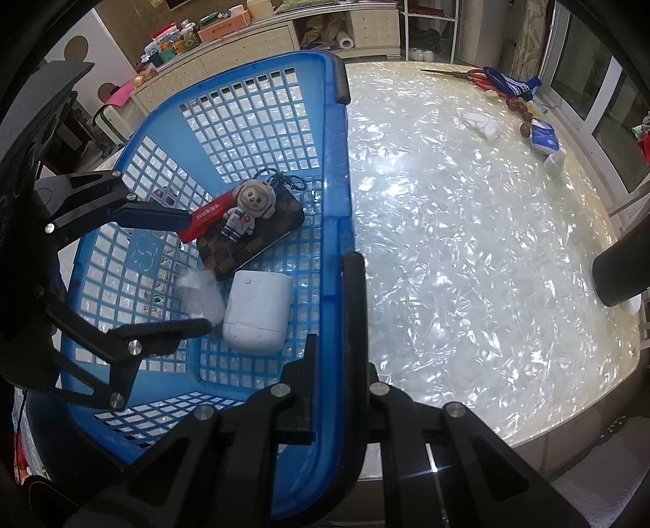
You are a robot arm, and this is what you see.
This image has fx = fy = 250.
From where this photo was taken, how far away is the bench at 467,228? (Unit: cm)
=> ~21.4 centimetres
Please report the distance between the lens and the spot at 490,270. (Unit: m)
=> ~0.198 metres
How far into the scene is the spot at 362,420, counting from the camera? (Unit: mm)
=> ~61 millimetres
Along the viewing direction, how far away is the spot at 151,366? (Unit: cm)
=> ~15.7 centimetres
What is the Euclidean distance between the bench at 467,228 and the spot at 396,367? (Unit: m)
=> ~0.149 metres
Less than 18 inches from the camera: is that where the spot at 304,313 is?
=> Yes
